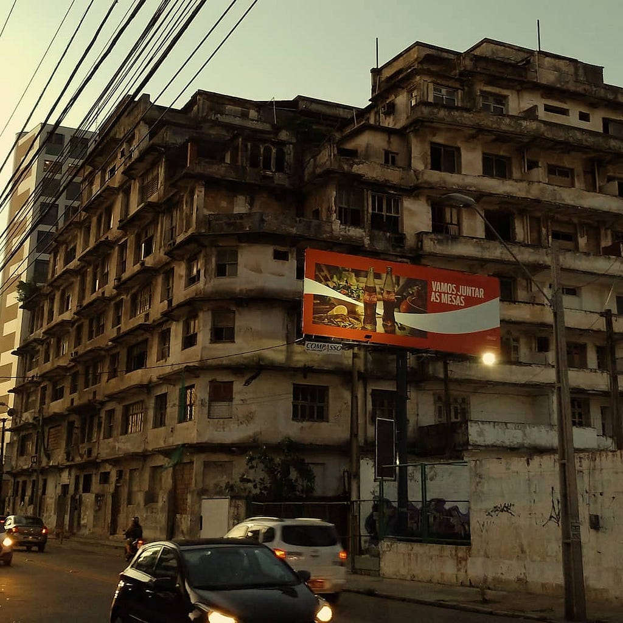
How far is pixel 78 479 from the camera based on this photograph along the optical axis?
53000mm

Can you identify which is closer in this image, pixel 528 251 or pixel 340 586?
pixel 340 586

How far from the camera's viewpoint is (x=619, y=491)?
1694 cm

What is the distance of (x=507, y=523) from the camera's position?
772 inches

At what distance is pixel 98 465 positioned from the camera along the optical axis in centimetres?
4944

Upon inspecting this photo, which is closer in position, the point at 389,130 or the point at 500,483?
the point at 500,483

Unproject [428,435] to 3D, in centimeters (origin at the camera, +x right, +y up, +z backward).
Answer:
(568, -603, -3903)

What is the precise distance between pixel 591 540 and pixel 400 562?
7.05m

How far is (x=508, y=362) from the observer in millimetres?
41781

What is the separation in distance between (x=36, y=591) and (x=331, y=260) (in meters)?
17.1

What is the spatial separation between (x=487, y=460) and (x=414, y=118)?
26377 millimetres

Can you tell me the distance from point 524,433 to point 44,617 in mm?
28583

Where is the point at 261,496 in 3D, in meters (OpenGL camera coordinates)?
(-2.23, -8.29, -36.12)

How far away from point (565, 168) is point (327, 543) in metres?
36.0

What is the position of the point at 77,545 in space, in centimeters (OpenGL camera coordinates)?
(-1292, -1292, -4447)

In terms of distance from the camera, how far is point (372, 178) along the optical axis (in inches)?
1638

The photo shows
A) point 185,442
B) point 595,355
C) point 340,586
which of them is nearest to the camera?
point 340,586

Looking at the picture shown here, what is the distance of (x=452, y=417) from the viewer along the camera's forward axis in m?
41.7

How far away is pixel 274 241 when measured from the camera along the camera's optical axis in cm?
3938

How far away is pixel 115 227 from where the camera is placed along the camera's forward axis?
5300 cm

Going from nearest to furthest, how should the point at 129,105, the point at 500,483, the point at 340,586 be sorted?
the point at 129,105
the point at 340,586
the point at 500,483

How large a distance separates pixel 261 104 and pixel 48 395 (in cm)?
2849
